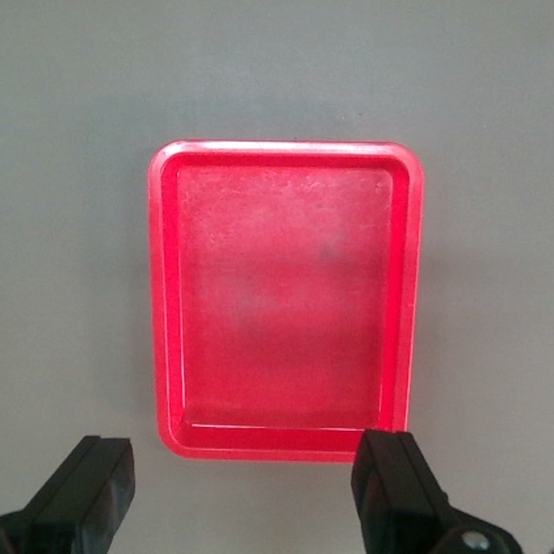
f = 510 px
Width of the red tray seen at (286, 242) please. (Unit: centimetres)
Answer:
26.4 centimetres
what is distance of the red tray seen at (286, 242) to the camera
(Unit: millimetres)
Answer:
526 millimetres
